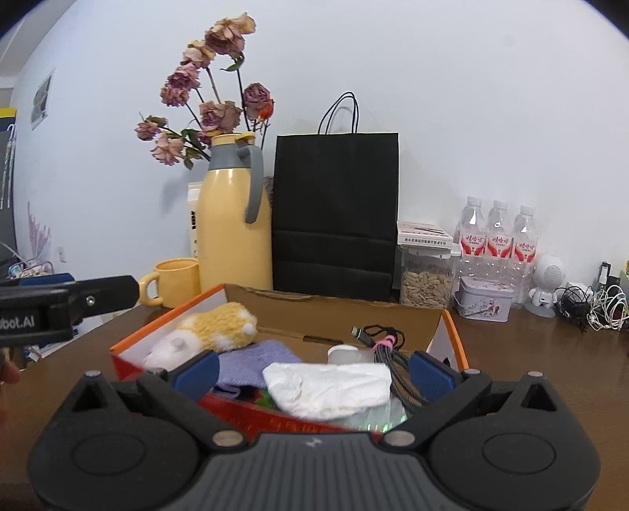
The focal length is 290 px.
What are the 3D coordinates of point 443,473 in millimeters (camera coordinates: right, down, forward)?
(24, 36, 43)

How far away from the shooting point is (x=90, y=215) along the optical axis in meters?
0.955

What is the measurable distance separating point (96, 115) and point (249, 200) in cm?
105.0

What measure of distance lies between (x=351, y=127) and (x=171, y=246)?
638 mm

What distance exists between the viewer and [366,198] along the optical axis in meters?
0.520

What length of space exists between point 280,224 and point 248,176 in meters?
0.150

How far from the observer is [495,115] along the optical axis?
1.551 feet

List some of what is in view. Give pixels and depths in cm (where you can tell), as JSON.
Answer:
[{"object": "black paper bag", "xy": [334, 212], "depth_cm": 55.0}, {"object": "small white-capped bottle", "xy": [342, 354]}, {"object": "yellow mug", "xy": [173, 281], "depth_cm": 49.7}, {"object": "purple cloth", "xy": [256, 358]}, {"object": "yellow jug", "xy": [232, 224], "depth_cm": 46.1}, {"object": "white crumpled packet", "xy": [330, 387], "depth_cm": 22.6}]

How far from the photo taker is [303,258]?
59.2 centimetres

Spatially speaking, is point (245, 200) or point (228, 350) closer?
point (228, 350)

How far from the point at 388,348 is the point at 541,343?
336 mm

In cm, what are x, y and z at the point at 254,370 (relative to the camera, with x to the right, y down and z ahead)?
(-5.8, 8.2, 26.4)

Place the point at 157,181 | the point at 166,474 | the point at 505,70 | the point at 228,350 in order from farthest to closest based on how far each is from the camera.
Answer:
1. the point at 157,181
2. the point at 505,70
3. the point at 228,350
4. the point at 166,474

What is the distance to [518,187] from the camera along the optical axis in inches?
19.94

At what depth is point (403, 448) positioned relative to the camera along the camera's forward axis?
0.174 ft

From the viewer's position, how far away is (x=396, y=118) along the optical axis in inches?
21.63

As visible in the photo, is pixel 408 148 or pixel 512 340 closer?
pixel 512 340

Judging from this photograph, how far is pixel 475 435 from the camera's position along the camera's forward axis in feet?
0.169
